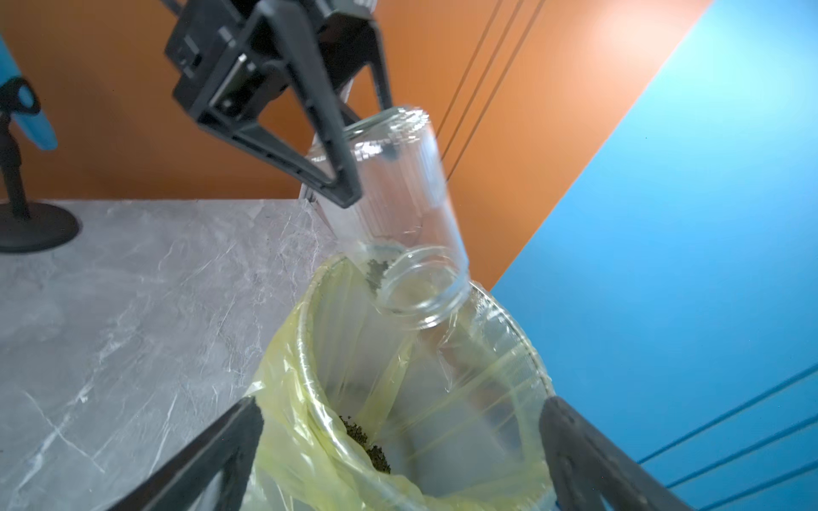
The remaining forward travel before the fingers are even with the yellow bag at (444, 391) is 7.7 inches.
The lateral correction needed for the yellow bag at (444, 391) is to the right.
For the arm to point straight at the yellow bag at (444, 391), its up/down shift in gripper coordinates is 9.1 inches down.
